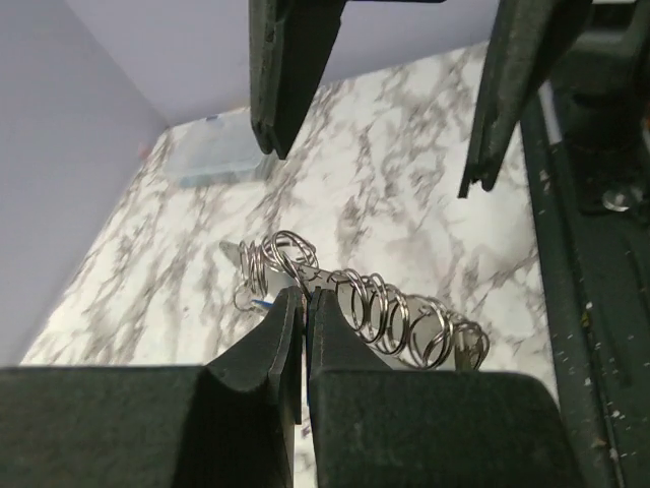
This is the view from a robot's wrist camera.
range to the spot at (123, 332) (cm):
54
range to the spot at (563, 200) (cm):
40
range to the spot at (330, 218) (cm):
52
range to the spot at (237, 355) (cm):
8
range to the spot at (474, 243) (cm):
41
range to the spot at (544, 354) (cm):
33
